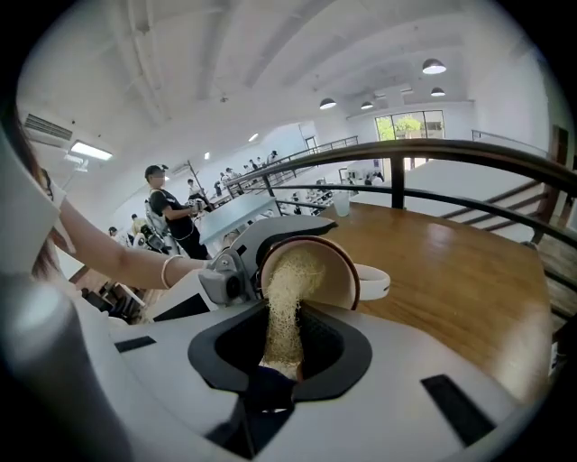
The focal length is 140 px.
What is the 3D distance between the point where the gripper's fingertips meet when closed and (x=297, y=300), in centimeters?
2.0

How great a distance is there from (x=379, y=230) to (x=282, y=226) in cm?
48.3

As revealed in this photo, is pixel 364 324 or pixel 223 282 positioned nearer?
pixel 364 324

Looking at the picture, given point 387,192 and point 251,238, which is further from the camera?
point 387,192

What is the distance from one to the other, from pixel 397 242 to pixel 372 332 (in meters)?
0.462

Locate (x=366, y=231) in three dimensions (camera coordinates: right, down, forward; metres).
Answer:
(0.313, -0.003, 0.482)

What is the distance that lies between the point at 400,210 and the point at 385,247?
0.826ft

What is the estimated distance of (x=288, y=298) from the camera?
0.310 feet

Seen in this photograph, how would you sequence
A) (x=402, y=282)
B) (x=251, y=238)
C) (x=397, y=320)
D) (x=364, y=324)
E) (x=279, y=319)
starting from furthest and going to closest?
(x=402, y=282), (x=397, y=320), (x=251, y=238), (x=279, y=319), (x=364, y=324)

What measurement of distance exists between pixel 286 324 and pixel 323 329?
3.1 centimetres

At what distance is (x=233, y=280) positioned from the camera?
0.364ft

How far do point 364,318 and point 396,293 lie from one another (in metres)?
0.311

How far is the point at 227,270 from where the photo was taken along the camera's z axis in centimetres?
11.8

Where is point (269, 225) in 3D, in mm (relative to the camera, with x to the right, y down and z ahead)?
(-16, -7, 132)

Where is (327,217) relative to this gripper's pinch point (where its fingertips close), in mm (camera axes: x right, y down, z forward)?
(221, -130, 566)

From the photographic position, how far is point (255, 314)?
79 mm

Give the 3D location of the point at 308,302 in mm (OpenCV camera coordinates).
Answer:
(17, 52, 94)

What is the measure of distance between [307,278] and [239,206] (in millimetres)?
1570

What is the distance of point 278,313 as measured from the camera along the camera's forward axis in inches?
3.54

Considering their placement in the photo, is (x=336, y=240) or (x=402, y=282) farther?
(x=336, y=240)

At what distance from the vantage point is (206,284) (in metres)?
0.098

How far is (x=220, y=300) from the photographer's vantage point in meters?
0.097

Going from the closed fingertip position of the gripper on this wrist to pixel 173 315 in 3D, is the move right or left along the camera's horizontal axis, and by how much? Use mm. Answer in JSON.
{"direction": "left", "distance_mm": 86}

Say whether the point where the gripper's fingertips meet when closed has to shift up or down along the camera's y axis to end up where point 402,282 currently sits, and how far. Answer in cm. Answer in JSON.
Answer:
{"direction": "down", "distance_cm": 7.6}

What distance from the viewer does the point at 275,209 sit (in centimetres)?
135.0

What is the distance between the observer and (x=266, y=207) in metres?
1.250

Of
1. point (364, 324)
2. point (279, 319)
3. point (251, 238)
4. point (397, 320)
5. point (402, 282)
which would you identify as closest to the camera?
point (364, 324)
